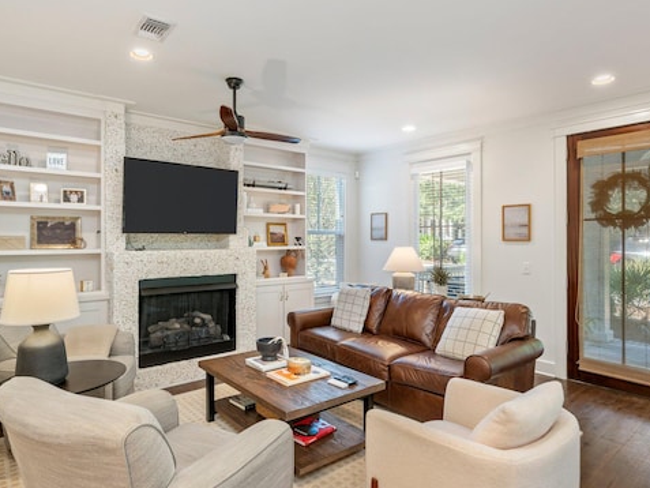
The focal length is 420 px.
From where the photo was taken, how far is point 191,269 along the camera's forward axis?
4198mm

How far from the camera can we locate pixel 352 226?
20.8 ft

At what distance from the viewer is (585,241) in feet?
13.8

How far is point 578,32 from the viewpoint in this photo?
271 centimetres

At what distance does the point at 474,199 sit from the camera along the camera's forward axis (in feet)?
16.3

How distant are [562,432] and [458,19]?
221cm

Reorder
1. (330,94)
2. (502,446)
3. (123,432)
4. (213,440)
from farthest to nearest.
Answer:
(330,94)
(213,440)
(502,446)
(123,432)

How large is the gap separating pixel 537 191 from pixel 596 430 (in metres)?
2.33

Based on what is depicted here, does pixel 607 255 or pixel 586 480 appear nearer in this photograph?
pixel 586 480

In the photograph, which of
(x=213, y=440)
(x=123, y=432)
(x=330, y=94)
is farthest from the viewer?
(x=330, y=94)

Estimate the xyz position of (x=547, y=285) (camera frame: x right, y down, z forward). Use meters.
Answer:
(2.24, 0.43, 4.40)

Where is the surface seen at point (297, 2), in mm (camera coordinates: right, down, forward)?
(-155, -1312, 2306)

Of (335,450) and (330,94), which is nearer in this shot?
(335,450)

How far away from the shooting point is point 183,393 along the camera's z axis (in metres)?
3.72

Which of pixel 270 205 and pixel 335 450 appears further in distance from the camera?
pixel 270 205

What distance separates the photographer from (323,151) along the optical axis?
5.97 m

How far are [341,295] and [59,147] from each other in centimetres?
308

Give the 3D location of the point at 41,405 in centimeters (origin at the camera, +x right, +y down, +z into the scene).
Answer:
(-86, 49, 121)

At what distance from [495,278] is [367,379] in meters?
2.67

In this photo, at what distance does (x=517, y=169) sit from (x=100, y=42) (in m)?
4.05

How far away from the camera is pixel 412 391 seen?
312 centimetres

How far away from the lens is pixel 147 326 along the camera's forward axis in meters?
4.06

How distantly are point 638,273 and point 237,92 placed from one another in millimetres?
3905
